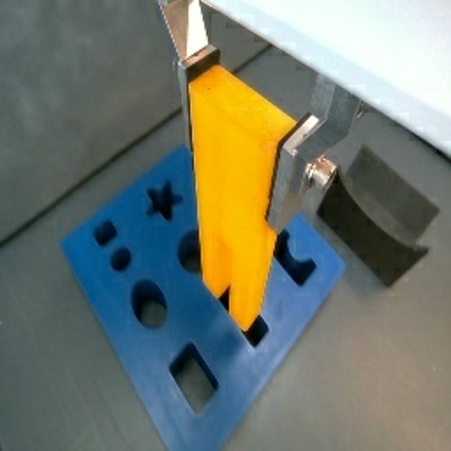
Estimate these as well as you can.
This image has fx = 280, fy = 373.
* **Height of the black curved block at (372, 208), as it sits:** 6.2 centimeters
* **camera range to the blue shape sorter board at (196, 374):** 29.8 centimeters
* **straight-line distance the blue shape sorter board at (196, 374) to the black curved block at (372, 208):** 30.1 centimeters
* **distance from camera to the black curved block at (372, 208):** 39.8 centimeters
